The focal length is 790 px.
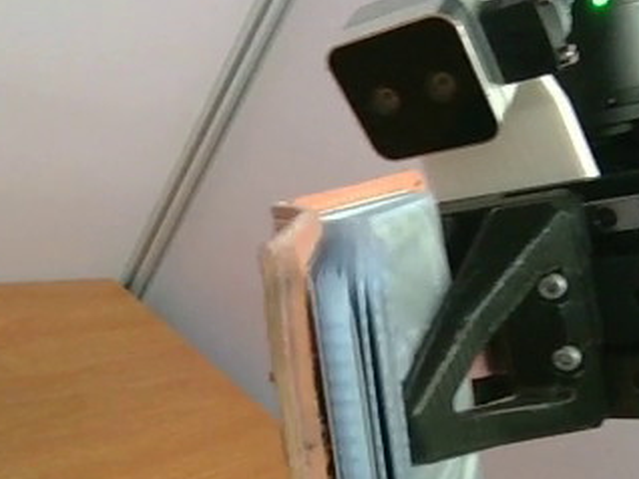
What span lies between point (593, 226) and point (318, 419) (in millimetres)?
155

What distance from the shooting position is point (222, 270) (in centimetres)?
94.7

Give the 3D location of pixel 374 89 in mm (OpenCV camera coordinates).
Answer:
(16, -43, 234)

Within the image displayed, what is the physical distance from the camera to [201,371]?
87.4cm

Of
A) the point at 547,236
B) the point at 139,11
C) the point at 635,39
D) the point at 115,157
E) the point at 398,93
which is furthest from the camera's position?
the point at 115,157

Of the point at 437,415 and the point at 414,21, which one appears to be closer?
the point at 437,415

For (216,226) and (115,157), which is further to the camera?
(216,226)

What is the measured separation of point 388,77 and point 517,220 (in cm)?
5.5

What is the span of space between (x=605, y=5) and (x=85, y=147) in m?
0.641

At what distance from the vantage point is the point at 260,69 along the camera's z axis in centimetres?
92.7

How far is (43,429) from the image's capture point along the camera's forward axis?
0.635m

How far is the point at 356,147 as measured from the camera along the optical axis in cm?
87.5

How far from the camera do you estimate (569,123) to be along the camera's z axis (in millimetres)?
234

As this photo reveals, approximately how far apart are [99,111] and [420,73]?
640 mm

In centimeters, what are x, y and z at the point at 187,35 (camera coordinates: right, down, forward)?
(-14.0, -21.4, 85.0)

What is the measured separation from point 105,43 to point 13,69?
10.2 centimetres

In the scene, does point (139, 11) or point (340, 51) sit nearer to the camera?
point (340, 51)

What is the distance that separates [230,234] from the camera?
37.16 inches

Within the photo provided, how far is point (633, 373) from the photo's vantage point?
0.727 ft

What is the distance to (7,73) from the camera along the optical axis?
693mm

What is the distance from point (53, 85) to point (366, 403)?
71.1 centimetres

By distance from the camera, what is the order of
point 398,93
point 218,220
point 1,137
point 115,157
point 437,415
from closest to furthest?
point 437,415, point 398,93, point 1,137, point 115,157, point 218,220

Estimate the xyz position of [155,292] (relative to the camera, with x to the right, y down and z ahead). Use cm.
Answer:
(-20.8, 6.8, 99.1)
